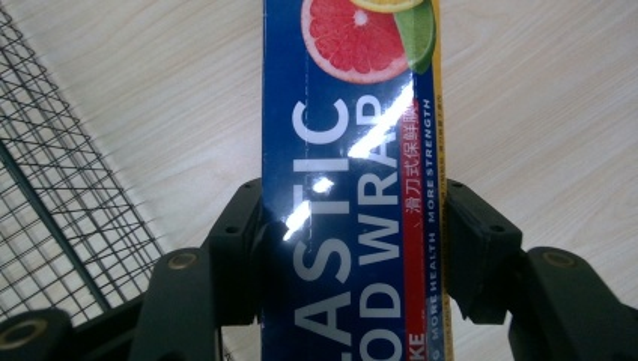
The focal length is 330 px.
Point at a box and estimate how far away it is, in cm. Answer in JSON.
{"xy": [352, 176], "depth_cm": 7.3}
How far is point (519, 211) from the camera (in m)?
0.23
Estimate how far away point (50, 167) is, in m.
0.21
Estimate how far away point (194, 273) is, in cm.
6.1
